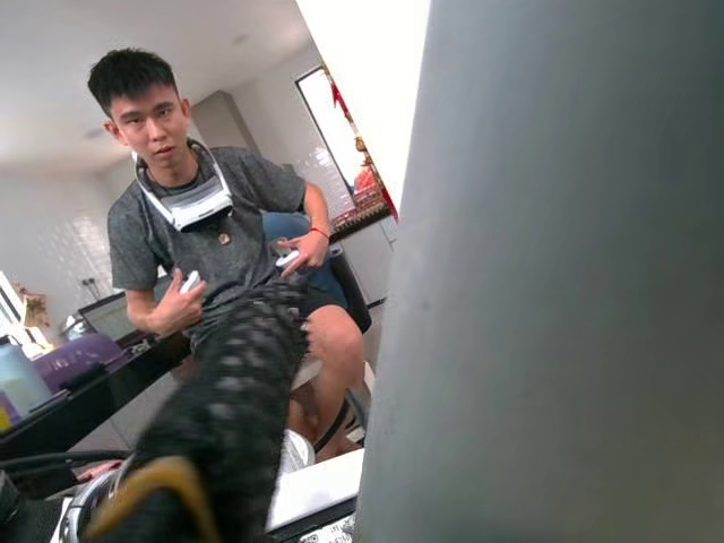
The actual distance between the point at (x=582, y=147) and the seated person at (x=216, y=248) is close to 1043 mm.
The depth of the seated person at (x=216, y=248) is 1039 mm.
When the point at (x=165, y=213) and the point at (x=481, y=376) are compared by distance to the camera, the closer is the point at (x=481, y=376).
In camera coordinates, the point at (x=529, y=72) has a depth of 65 mm.
